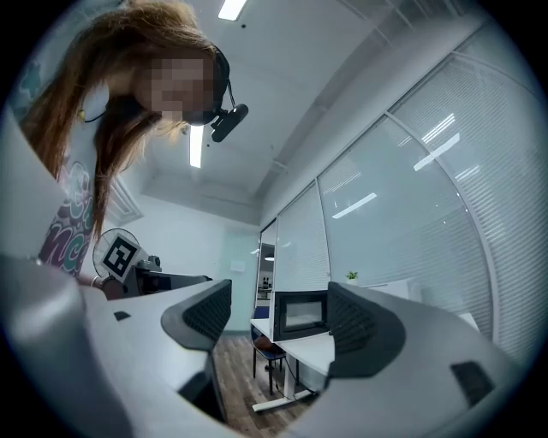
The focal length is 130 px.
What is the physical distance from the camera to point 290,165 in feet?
7.782

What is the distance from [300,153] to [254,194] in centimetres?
166.3

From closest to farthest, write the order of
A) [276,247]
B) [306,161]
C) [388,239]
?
1. [388,239]
2. [306,161]
3. [276,247]

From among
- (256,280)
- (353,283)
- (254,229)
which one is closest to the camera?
(353,283)

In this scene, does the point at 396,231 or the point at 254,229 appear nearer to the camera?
the point at 396,231

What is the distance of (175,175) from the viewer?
2735mm

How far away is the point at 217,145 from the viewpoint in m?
2.162

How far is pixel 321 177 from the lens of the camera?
1.483m

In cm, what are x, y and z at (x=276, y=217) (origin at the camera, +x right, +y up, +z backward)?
(-0.2, 4.7, -242.0)

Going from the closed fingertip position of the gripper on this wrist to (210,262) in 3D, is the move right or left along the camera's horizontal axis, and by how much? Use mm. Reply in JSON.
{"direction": "left", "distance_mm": 1322}

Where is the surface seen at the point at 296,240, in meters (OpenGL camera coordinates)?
(0.264, -0.267, -1.645)

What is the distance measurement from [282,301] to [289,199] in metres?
1.694

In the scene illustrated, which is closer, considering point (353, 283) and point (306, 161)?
point (353, 283)

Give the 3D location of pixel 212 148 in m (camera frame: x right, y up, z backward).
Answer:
(-1.250, 1.417, -2.208)

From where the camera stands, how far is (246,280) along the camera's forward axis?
251.4 cm

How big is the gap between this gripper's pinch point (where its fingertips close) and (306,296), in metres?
0.606

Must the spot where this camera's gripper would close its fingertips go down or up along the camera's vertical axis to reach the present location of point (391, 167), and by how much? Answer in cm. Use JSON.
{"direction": "up", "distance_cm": 44.1}

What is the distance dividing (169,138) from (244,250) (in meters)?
2.823

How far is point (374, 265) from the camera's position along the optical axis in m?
0.714

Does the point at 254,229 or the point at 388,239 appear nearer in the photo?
the point at 388,239

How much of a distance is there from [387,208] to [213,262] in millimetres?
2787

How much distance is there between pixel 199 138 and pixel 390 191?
221.5 cm

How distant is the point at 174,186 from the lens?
262.1cm

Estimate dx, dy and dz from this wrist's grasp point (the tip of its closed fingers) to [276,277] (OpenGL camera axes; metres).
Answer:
(0.018, -0.801, -1.721)

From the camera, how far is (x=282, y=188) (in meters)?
2.420

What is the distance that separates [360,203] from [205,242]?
8.930ft

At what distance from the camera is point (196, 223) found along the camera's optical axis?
8.375 feet
